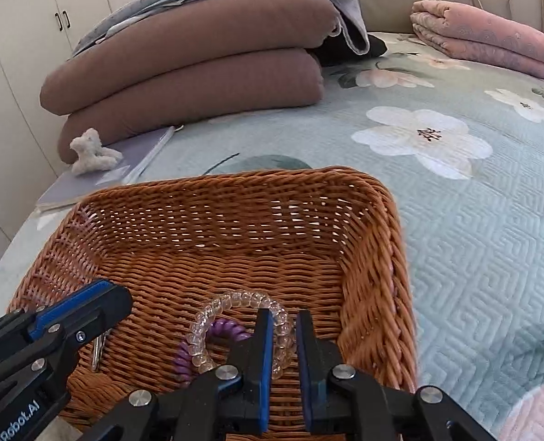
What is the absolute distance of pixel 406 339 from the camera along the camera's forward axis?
0.320 ft

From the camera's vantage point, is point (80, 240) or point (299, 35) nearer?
point (80, 240)

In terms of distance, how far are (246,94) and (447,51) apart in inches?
32.58

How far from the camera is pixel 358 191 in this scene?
0.18 metres

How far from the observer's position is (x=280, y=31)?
1.298 feet

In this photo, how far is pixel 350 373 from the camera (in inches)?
2.94

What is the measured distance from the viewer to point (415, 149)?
309 mm

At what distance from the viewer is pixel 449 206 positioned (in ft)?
0.75

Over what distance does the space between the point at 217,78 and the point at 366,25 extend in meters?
1.15

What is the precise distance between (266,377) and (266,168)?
277 mm

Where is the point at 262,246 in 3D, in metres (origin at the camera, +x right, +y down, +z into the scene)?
(-0.007, 0.020, 0.217)

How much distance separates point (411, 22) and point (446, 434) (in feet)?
5.11

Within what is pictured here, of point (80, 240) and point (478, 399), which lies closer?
point (478, 399)

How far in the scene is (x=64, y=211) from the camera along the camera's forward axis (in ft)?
1.26

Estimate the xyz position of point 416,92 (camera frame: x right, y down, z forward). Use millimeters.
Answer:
(278, -259, 462)

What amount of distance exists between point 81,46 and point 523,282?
89.1 centimetres

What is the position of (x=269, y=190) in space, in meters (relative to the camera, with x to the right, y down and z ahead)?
(-0.002, -0.022, 0.200)

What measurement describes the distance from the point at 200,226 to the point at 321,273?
0.10m

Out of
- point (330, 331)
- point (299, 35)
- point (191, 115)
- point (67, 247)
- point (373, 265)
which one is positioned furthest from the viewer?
point (191, 115)

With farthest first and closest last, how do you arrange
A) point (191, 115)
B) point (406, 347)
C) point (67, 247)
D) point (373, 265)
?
point (191, 115) → point (67, 247) → point (373, 265) → point (406, 347)

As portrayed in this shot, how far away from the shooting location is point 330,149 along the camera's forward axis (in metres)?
0.34

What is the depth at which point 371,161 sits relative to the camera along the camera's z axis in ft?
0.99
